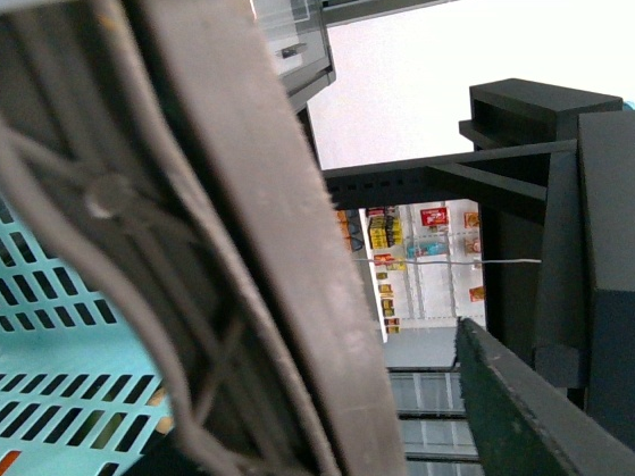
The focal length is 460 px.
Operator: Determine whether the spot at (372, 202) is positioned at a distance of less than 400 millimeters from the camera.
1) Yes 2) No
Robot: 2)
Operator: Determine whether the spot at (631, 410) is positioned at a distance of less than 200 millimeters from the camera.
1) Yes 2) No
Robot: 2)
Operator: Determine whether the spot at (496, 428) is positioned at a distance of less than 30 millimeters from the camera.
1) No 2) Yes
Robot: 1)
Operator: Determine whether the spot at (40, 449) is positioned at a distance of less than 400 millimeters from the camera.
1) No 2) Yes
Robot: 2)
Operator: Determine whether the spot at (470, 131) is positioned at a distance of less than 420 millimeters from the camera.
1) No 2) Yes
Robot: 1)
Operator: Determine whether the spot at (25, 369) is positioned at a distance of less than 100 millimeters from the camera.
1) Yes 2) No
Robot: 2)
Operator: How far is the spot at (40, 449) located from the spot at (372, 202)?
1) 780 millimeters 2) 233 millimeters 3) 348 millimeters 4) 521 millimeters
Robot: 4)
